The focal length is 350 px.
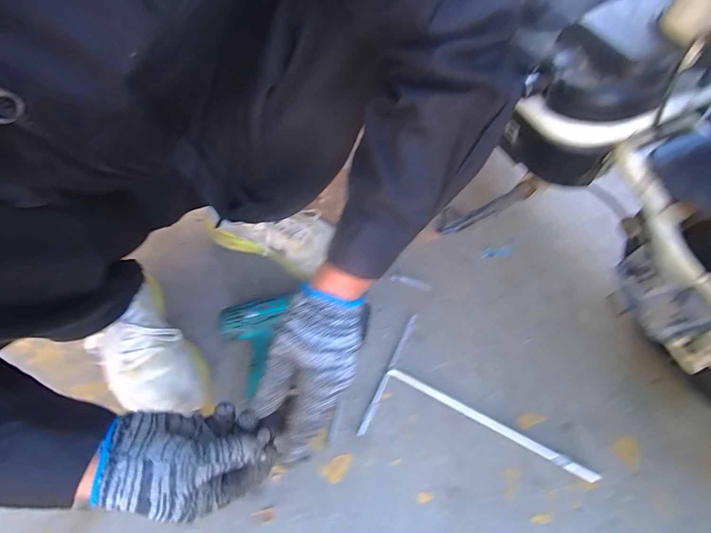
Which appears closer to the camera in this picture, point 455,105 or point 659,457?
point 455,105

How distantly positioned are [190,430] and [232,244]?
0.344 m

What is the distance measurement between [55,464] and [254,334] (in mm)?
254

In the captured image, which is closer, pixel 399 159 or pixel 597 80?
pixel 399 159

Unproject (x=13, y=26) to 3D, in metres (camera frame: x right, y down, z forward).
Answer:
(-0.116, -0.081, 0.117)

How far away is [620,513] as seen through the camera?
42.5cm

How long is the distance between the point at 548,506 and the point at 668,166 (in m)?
0.434

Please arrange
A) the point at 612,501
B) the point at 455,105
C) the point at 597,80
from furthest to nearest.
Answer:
the point at 612,501 > the point at 597,80 > the point at 455,105

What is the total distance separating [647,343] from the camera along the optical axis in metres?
0.536

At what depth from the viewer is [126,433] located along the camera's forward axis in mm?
285

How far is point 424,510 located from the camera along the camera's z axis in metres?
0.426

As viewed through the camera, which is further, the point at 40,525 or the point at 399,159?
the point at 40,525

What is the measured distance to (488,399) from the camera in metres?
0.496

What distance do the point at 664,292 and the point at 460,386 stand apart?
0.874 feet

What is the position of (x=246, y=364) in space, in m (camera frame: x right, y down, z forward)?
(-0.155, 0.140, 0.493)

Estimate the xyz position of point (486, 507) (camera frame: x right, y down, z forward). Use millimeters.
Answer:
(163, 300, 431)

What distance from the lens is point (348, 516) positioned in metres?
0.418

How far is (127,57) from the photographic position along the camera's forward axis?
0.466 ft

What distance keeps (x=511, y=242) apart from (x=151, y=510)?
63.1cm

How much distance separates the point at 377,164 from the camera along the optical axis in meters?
0.277

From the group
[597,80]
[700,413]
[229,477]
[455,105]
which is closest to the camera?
[455,105]

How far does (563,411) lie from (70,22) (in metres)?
0.611

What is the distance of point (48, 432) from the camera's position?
26.3 centimetres
